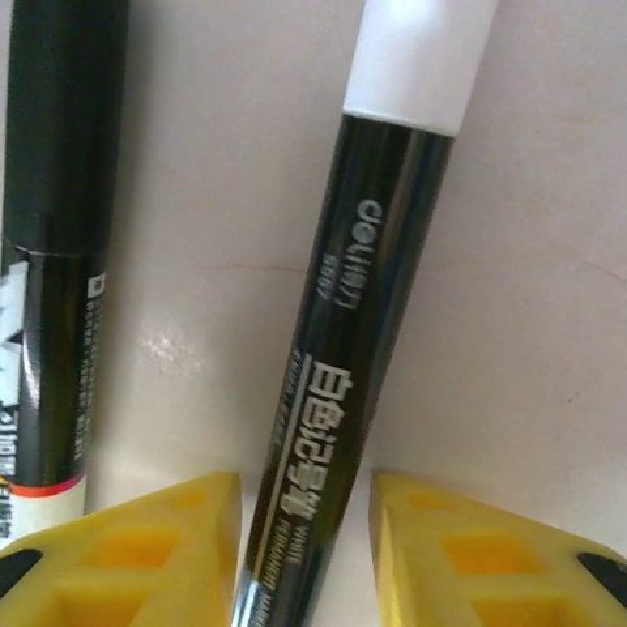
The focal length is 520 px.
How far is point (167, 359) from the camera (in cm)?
9.1
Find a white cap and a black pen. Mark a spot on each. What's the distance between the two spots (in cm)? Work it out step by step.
White cap: pixel (419, 59), depth: about 5.7 cm
Black pen: pixel (328, 392), depth: about 7.1 cm
Gap in the image plane: about 4.1 cm
Depth gap = 7.1 - 5.7 = 1.4 cm
Straight-line distance = sqrt(gap in the image plane^2 + depth gap^2) = sqrt(4.1^2 + 1.4^2) = 4.3 cm
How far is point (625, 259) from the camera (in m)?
0.07
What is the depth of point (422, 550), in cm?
6.4
